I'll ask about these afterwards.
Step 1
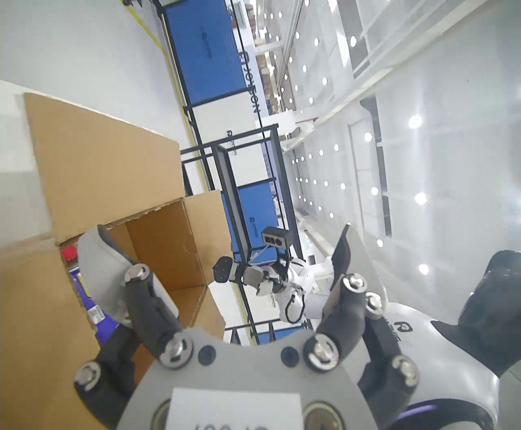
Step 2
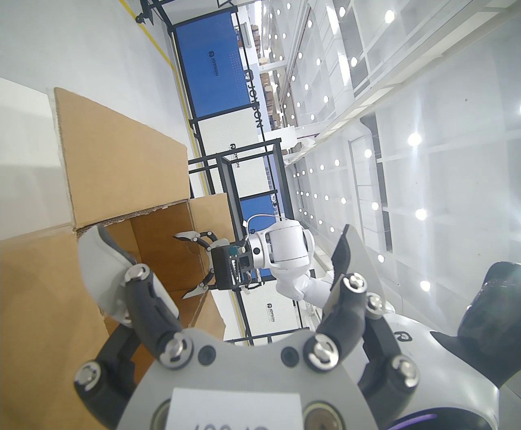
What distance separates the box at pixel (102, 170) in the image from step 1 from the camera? The distance from the camera to the box at pixel (102, 170) in the image from step 1 is 0.20 m.
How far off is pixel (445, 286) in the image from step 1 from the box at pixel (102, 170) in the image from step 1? The 3D distance between the box at pixel (102, 170) in the image from step 1 and pixel (445, 286) in the image from step 1 comes to 5.31 m.
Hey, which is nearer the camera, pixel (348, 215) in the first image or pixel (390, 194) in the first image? Of the two, pixel (348, 215) in the first image and pixel (390, 194) in the first image, the one nearest the camera is pixel (390, 194) in the first image.
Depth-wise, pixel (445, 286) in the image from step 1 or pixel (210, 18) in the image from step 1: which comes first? Comparing how far pixel (445, 286) in the image from step 1 and pixel (210, 18) in the image from step 1 are from the camera, the nearer is pixel (210, 18) in the image from step 1.
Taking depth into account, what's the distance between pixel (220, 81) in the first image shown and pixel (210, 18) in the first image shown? The Euclidean distance from pixel (220, 81) in the first image shown to pixel (210, 18) in the first image shown measures 0.84 m.
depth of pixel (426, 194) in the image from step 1 The camera is separated from pixel (426, 194) in the image from step 1 by 3.49 m.
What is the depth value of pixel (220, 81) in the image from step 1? The camera is separated from pixel (220, 81) in the image from step 1 by 2.77 m.
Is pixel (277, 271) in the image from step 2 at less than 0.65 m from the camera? yep
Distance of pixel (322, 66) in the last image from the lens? The range from the camera to pixel (322, 66) in the last image is 4.63 m.
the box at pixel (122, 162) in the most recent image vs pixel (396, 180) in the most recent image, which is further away Of the box at pixel (122, 162) in the most recent image and pixel (396, 180) in the most recent image, the one sitting further away is pixel (396, 180) in the most recent image.
